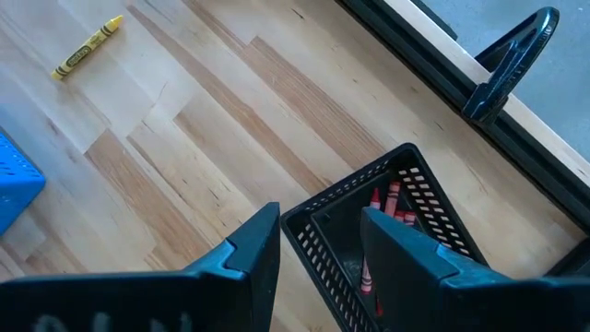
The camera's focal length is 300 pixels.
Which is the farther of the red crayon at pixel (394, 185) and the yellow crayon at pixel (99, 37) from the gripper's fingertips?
the yellow crayon
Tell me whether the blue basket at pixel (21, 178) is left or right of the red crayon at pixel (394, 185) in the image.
left
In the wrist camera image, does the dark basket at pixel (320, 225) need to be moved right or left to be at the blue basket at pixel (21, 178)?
left
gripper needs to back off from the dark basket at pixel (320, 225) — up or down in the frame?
up
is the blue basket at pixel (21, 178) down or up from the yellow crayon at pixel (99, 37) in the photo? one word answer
down
